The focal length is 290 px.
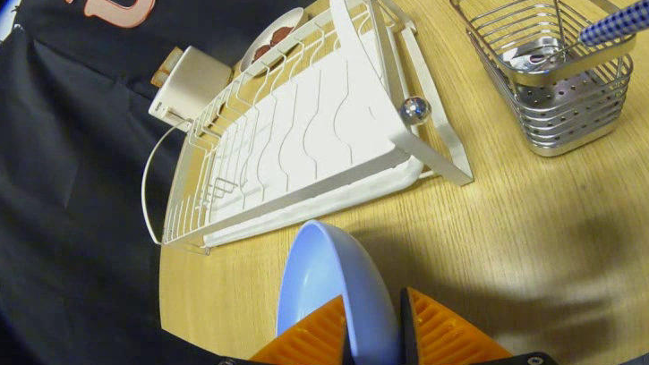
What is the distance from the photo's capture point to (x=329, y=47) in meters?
0.369

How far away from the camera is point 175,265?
54.6 cm

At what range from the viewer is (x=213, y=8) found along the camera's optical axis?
0.634 m

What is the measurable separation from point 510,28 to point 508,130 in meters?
0.124

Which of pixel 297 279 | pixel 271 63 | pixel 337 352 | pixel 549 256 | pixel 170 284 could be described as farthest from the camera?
pixel 170 284

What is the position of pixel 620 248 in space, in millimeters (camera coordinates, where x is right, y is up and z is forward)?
(162, -46, 96)

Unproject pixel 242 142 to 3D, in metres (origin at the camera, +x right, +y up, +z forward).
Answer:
(-0.131, 0.070, 0.444)

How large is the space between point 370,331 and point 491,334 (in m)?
0.110

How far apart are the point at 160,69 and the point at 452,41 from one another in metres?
0.630

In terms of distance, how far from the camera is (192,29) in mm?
704

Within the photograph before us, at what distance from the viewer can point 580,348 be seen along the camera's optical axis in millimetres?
94

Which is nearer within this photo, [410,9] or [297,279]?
[297,279]

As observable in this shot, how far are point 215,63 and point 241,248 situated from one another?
561mm

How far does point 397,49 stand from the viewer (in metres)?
0.278

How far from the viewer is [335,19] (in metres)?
0.149

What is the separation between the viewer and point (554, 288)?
121mm

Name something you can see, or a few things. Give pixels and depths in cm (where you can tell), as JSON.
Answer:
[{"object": "wooden table", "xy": [602, 234], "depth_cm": 10.7}, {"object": "spoon", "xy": [647, 12]}, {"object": "white dish rack", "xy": [299, 135], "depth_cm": 34.0}, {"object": "pale blue plate", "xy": [335, 289]}, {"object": "metal basket", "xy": [548, 73], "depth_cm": 8.1}]

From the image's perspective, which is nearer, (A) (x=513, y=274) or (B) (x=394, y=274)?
(A) (x=513, y=274)
